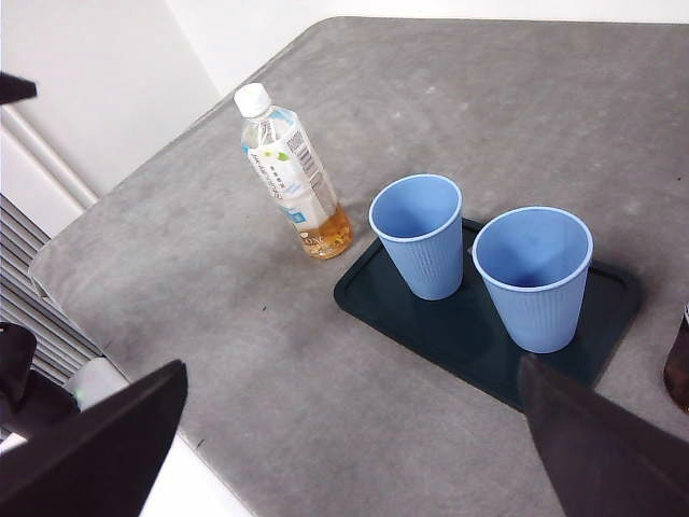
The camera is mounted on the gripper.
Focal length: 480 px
For my lab report, what is the width of the white cap?
Probably around 3.0 centimetres.
I'd like to know the width of the bottle at [276, 145].
Roughly 6.0 centimetres.
How long is it, the bottle at [276, 145]?
21.1 centimetres or so.
Distance, the tray at [458, 331] to the white cap at [252, 99]?
Best guess: 28.8 centimetres.
